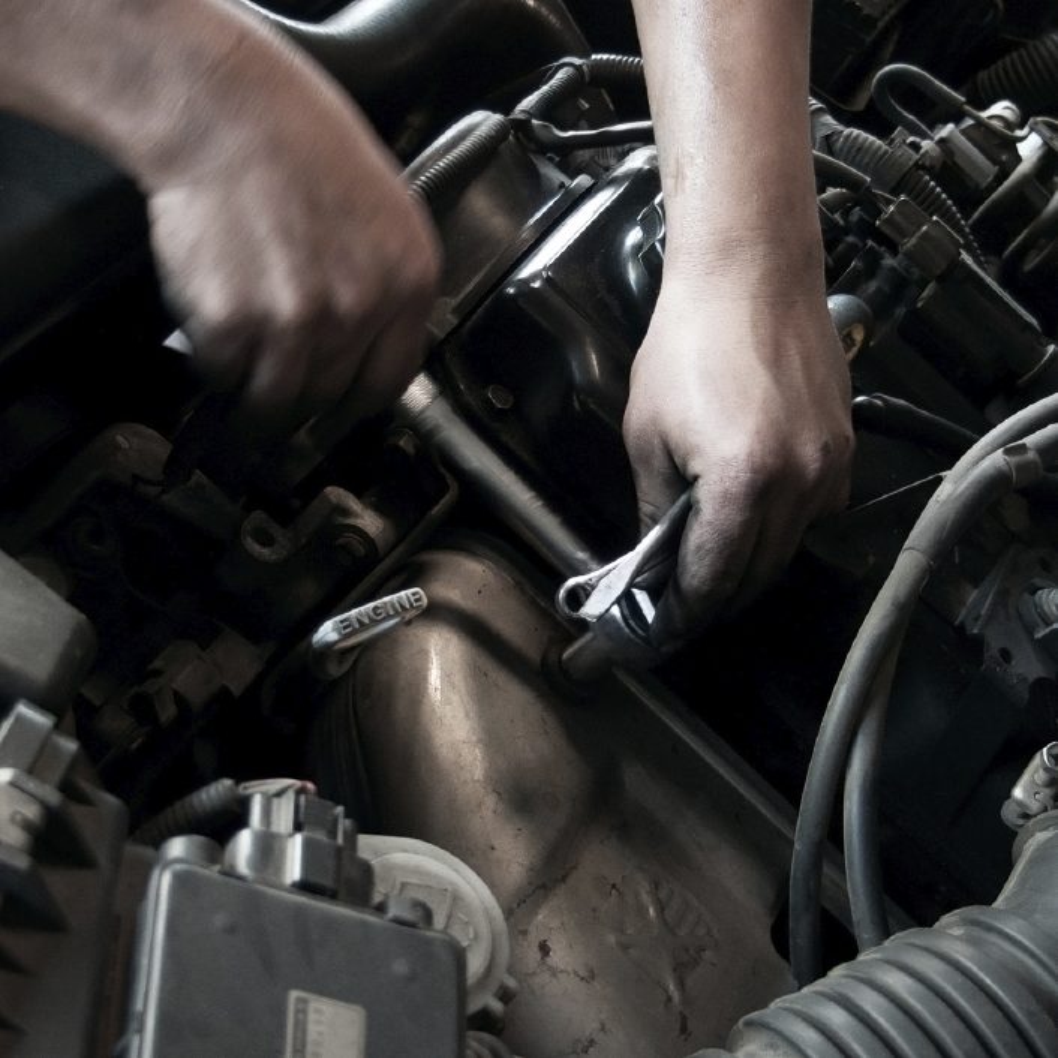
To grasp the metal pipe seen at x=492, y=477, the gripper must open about 2 cm.
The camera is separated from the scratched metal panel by 85 cm.
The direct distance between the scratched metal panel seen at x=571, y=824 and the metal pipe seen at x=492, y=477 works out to 16 cm.
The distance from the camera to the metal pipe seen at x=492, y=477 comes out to 90 cm.
